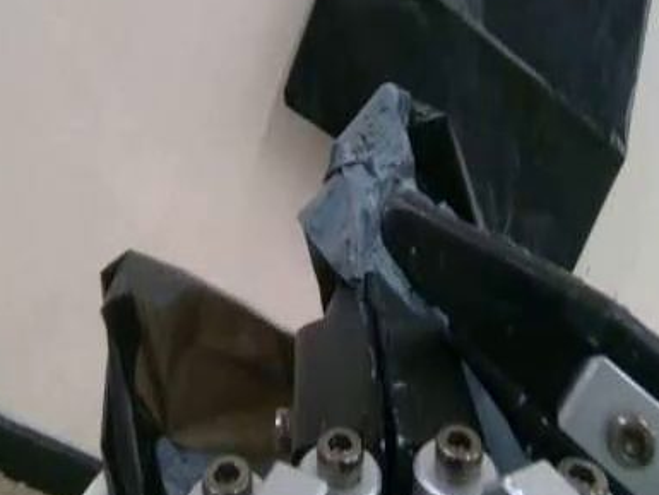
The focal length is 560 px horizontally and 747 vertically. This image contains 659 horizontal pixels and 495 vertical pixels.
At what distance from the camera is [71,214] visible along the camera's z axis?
1.682 ft

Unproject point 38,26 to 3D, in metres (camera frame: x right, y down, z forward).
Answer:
(-0.245, -0.139, 0.471)

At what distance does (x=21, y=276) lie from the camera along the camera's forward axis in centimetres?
51.7

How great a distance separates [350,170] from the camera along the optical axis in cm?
13.8

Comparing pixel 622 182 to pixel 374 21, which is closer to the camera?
pixel 374 21

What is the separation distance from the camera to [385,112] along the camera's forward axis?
0.475 feet

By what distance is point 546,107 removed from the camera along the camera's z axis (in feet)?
1.73

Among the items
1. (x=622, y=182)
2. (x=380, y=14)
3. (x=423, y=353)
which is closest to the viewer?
(x=423, y=353)

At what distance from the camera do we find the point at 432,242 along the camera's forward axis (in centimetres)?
12.2

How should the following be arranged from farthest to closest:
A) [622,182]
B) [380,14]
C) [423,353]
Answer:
[622,182]
[380,14]
[423,353]

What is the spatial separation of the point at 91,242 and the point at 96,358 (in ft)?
0.30

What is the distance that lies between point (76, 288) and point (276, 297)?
0.641ft

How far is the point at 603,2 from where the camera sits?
517 millimetres

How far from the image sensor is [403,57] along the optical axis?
496 millimetres

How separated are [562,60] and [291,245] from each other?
11.11 inches

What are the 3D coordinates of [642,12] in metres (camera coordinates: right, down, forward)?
(0.286, -0.160, 0.528)

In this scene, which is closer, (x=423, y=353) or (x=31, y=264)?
(x=423, y=353)

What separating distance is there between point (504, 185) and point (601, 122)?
10.4cm

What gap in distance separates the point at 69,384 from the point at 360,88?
363 mm

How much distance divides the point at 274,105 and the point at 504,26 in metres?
0.21

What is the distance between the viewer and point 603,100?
1.765 ft

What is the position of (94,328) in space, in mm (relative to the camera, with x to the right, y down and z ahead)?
(-233, 60, 543)
